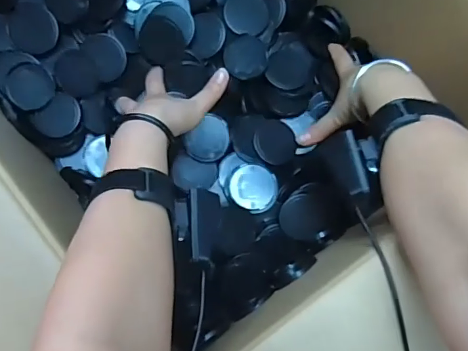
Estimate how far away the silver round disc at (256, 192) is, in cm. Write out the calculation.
Edges: (227, 188), (278, 188)
Physical size ≈ 5.5 cm
Size in the image = 278 - 227 = 51 px
Focal length ≈ 450 px
Depth = focal length * physical size / size in the image = 450 * 5.5 / 51 = 48.5 cm
